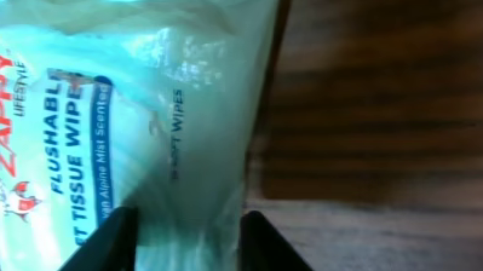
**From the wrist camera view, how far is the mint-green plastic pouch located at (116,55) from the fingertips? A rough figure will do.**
5cm

